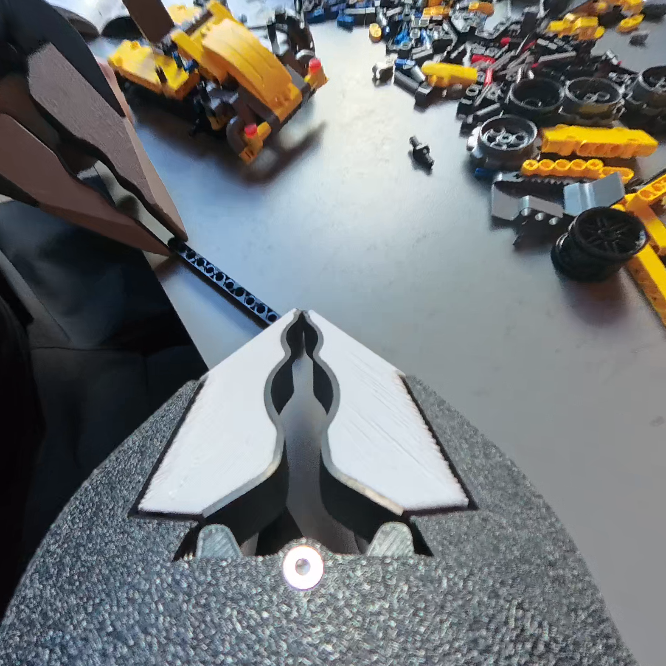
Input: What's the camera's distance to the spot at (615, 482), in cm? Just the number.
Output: 14.1
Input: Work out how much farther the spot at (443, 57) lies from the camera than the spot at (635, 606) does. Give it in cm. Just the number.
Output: 14.5
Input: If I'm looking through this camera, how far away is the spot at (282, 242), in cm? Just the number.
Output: 20.2
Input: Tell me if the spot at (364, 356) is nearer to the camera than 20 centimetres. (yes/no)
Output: Yes
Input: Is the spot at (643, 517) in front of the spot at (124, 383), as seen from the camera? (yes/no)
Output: Yes
